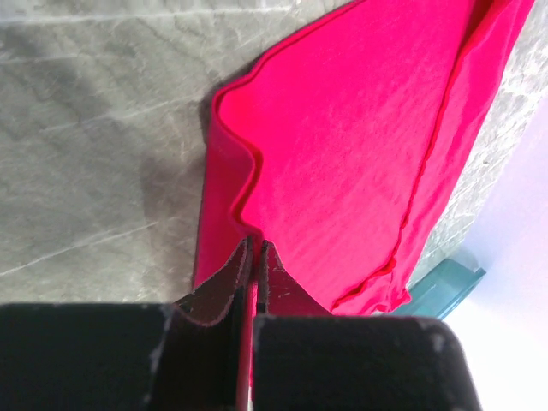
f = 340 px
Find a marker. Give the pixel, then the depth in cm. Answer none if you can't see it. none
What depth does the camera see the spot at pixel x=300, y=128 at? ~20.5 cm
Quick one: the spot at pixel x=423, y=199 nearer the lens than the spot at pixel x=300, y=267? No
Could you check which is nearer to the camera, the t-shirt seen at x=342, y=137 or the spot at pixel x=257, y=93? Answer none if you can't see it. The spot at pixel x=257, y=93
